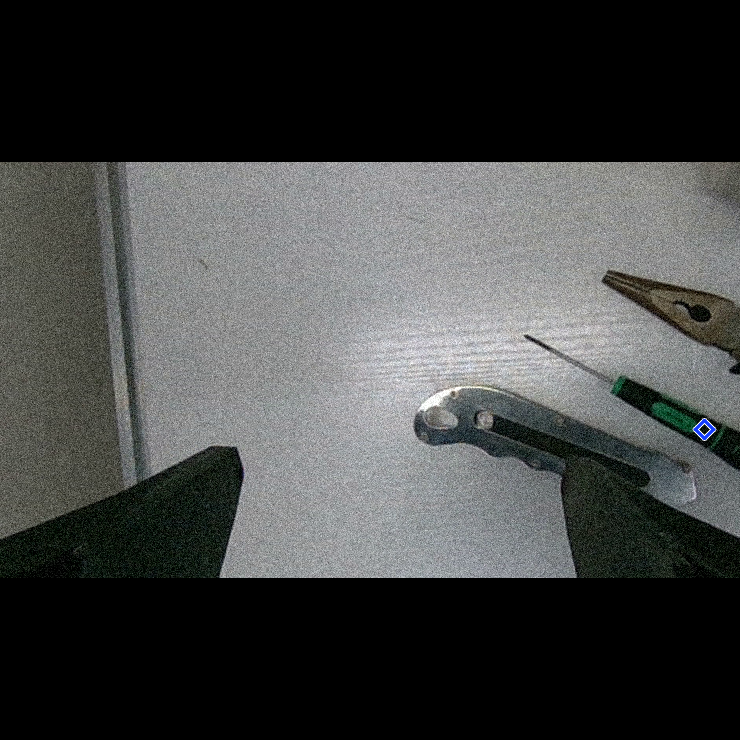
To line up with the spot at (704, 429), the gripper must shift right.
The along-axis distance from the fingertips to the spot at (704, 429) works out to 8 cm.
